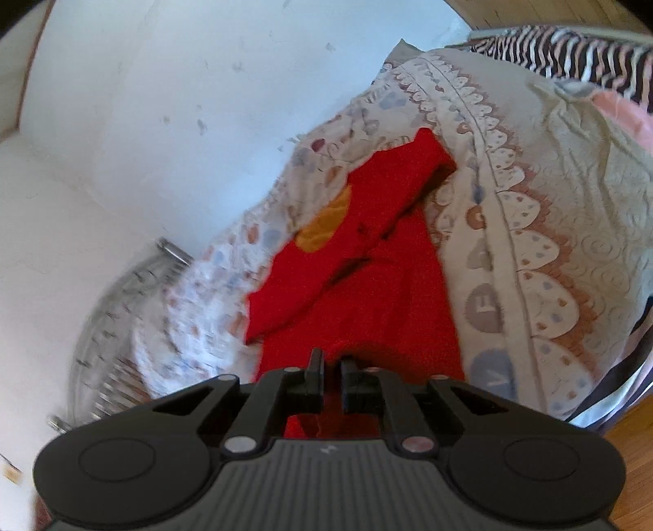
Q: Please tell me the depth of the point at (x=192, y=480) as seen from the camera. Answer in a sentence.
A: The point at (x=192, y=480) sits about 0.04 m away.
Q: Which is closer: the point at (x=295, y=128), the point at (x=176, y=273)? Tell me briefly.
A: The point at (x=295, y=128), it seems.
Q: How far back from the lens is the point at (x=177, y=237)? Tell me briefly.
A: Close to 2.04 m.
Q: Is the point at (x=274, y=149) nearer than 2.3 m to the camera or not?
A: yes
Q: How far from the camera would you say the point at (x=264, y=268) is? Tell me briefly.
A: 0.78 m, roughly.
